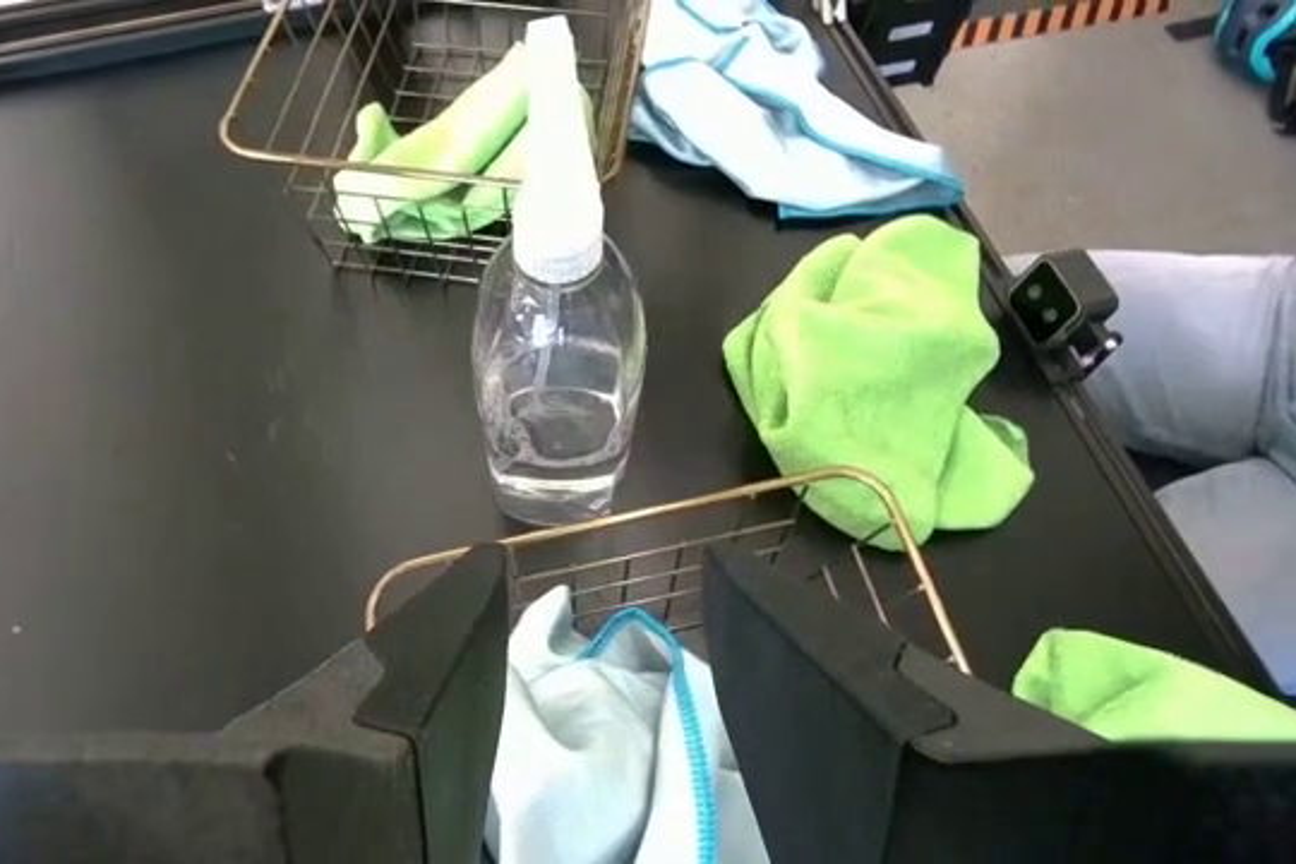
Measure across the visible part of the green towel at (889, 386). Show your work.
Real size ≈ 14.9 cm
Edge pixels: (752, 420), (994, 361)
Size in the image = √((994 - 752)² + (420 - 361)²) = 249 px
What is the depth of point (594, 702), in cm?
29.4
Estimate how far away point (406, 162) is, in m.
0.510
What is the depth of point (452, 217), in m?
0.518
